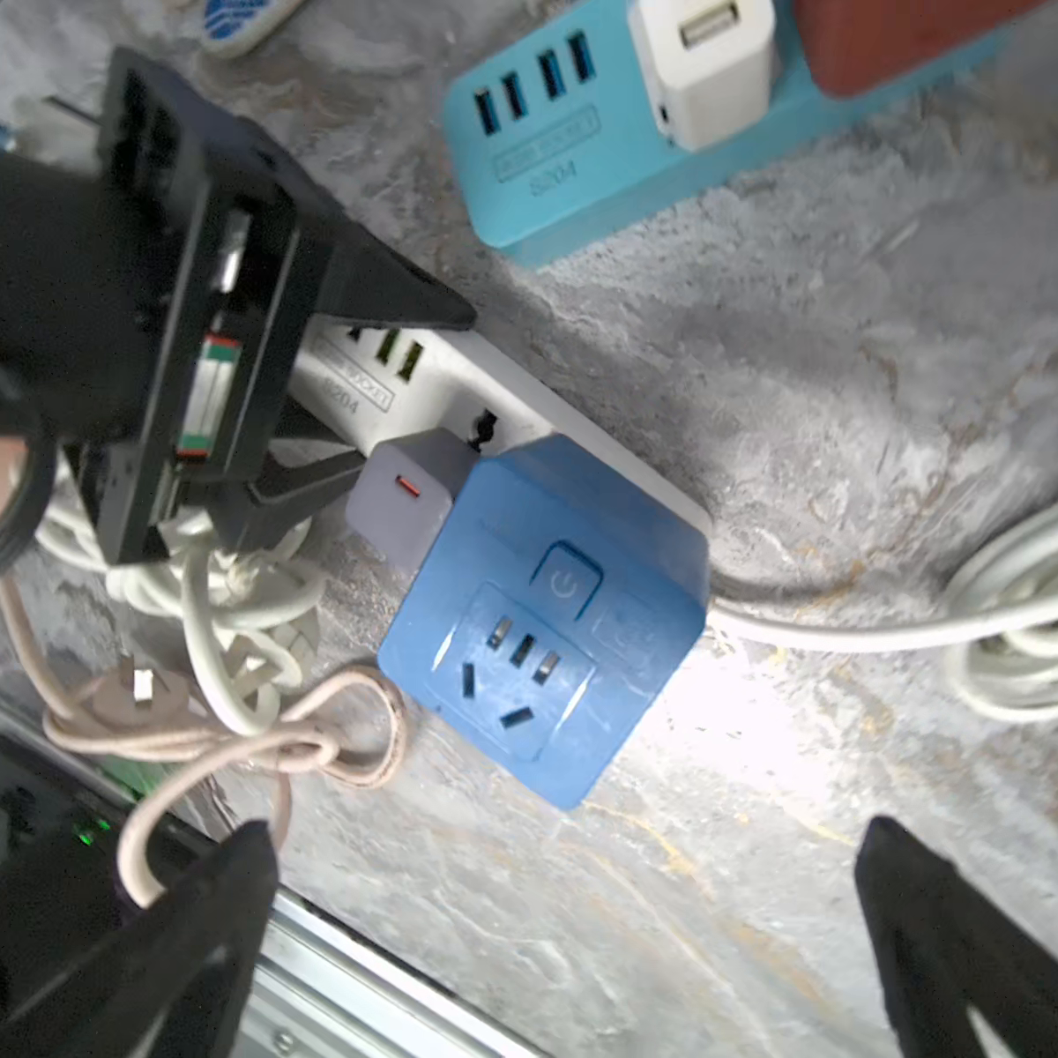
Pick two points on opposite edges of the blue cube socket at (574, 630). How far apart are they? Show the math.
Physical size ≈ 6.0 cm
Endpoints: (440, 535), (659, 691)
Apparent size = √((659 - 440)² + (691 - 535)²) = 269 px
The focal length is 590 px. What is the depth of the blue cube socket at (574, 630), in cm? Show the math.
Depth = focal length · physical size / apparent size = 590 · 6.0 / 269 = 13.2 cm
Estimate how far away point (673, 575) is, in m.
0.134
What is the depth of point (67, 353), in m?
0.126
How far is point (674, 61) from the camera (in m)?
0.127
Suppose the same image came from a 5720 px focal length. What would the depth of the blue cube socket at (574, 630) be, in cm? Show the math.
Depth = focal length · physical size / apparent size = 5720 · 6.0 / 269 = 127.6 cm
